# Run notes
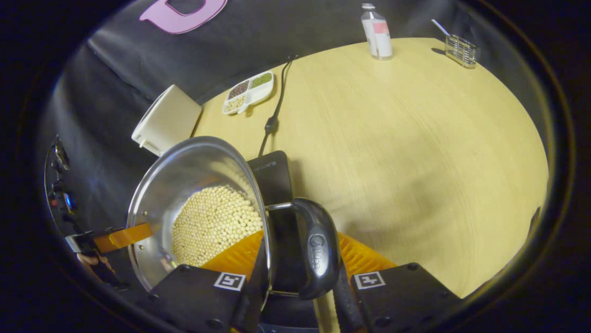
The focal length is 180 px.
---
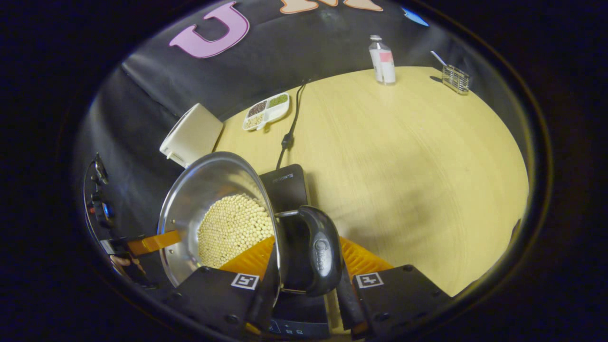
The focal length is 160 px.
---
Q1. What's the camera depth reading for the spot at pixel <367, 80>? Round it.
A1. 37 cm.

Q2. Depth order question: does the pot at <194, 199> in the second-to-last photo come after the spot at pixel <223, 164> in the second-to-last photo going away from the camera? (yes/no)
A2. Yes.

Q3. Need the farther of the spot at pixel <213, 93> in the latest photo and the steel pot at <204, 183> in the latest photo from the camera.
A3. The spot at pixel <213, 93> in the latest photo.

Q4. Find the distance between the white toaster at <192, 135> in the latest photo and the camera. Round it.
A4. 38 cm.

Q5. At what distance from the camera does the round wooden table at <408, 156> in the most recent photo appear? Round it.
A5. 22 cm.

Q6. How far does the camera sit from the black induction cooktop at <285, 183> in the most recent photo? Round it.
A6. 22 cm.

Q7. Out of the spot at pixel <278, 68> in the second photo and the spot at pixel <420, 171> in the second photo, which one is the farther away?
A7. The spot at pixel <278, 68> in the second photo.

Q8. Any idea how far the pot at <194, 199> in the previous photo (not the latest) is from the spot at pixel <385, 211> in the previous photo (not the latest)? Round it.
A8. 27 cm.

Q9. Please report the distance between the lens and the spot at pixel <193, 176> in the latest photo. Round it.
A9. 21 cm.

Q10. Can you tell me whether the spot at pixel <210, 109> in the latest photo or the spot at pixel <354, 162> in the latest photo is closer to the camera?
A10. The spot at pixel <354, 162> in the latest photo.

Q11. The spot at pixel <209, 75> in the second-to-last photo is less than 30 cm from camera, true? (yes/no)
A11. No.

